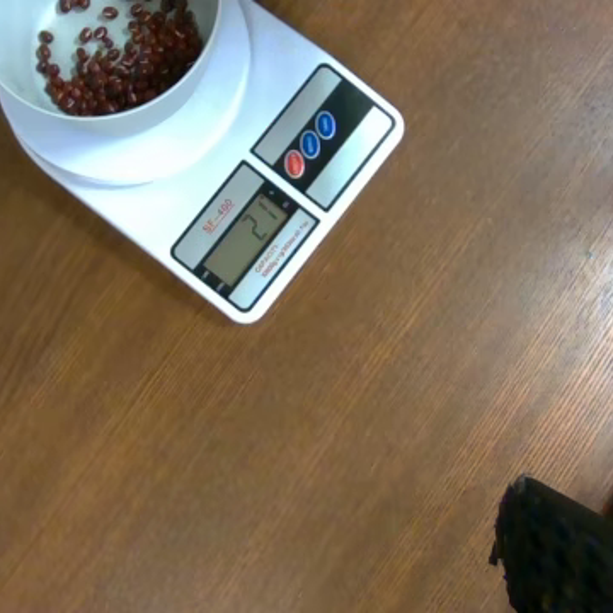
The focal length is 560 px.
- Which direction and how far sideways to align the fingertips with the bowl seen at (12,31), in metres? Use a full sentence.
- The lateral offset of the bowl seen at (12,31) from the gripper fingertips is 0.123 m to the left.
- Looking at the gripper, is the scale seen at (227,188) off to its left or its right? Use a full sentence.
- To bring the tool in line with the scale seen at (227,188), nudge it left.
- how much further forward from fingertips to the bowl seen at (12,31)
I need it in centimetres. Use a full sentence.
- In the gripper's forward direction, the gap from the tips to the bowl seen at (12,31) measures 24.8 cm.
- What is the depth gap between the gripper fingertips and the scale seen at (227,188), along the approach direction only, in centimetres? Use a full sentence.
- The approach depth from the fingertips to the scale seen at (227,188) is about 23.8 cm.
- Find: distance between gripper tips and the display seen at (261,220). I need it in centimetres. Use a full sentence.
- The separation between the fingertips and the display seen at (261,220) measures 23.3 cm.
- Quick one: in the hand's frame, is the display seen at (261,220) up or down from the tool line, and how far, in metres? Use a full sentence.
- The TCP, moving up or down in the gripper's frame to center on the display seen at (261,220), needs to go 0.021 m down.
